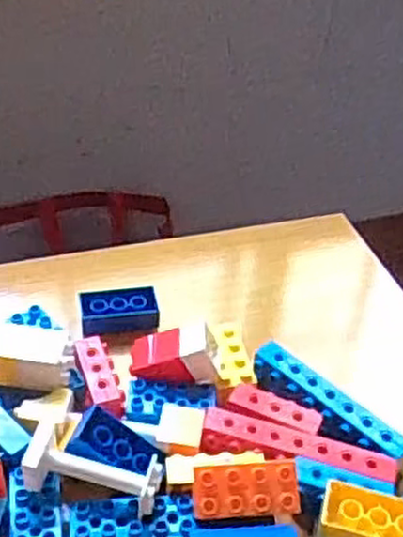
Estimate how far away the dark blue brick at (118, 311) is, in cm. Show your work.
Opposite edges: (80, 316), (158, 308)
Actual span ≈ 6.4 cm
Span in the image = sqrt((158 - 80)^2 + (316 - 308)^2) = 78 px
Focal length ≈ 750 px
Depth = focal length * actual span / span in the image = 750 * 6.4 / 78 = 61.5 cm
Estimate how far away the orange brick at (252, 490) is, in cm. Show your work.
Opposite edges: (192, 495), (298, 487)
Actual span ≈ 6.5 cm
Span in the image = sqrt((298 - 192)^2 + (495 - 487)^2) = 106 px
Depth = focal length * actual span / span in the image = 750 * 6.5 / 106 = 46.0 cm
